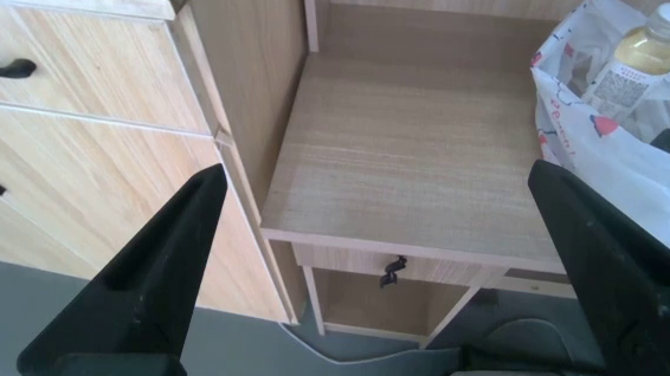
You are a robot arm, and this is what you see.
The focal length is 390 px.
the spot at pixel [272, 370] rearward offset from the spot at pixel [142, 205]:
44 centimeters.
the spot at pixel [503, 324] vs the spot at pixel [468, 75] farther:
The spot at pixel [503, 324].
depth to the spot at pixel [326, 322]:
92 centimeters.
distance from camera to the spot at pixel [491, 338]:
101 centimeters.
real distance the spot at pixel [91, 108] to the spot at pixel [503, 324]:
104 centimeters.
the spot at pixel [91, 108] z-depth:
38 centimeters.
